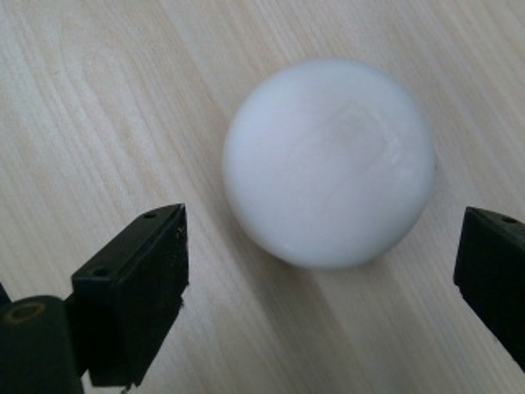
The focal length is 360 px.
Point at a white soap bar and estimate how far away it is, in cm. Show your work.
Pixel: (330, 161)
Opposite edges: (253, 238), (403, 88)
Span in pixels = √((403 − 253)² + (238 − 88)²) = 212 px
Real span ≈ 6.3 cm
Depth = focal length × real span ÷ span in pixels = 360 × 6.3 ÷ 212 = 10.7 cm
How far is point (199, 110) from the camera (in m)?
0.139
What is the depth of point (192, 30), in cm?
13.9
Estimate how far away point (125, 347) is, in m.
0.064
